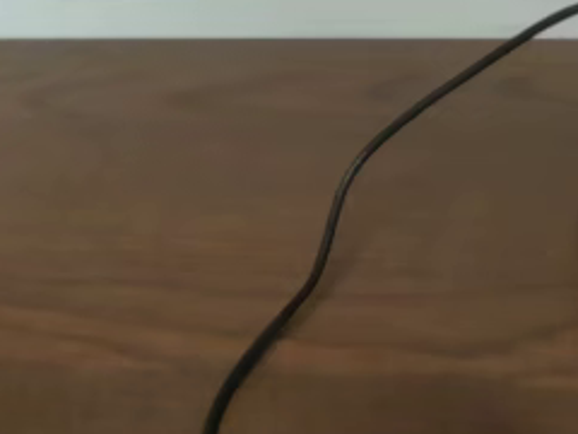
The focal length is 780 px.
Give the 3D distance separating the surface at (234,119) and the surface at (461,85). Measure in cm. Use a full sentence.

From the surface at (234,119) to the surface at (461,85) it is 15.6 cm.

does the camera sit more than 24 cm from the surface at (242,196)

Yes.

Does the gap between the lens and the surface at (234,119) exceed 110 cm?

No.

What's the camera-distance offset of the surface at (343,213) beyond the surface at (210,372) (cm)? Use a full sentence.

The offset in depth of the surface at (343,213) relative to the surface at (210,372) is 8.8 cm.

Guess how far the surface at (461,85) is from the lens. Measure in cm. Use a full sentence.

The range from the camera to the surface at (461,85) is 53.0 cm.

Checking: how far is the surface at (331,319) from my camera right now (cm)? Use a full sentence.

The camera is separated from the surface at (331,319) by 35.3 cm.

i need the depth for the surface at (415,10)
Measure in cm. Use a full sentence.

The image puts the surface at (415,10) at a depth of 58.3 cm.

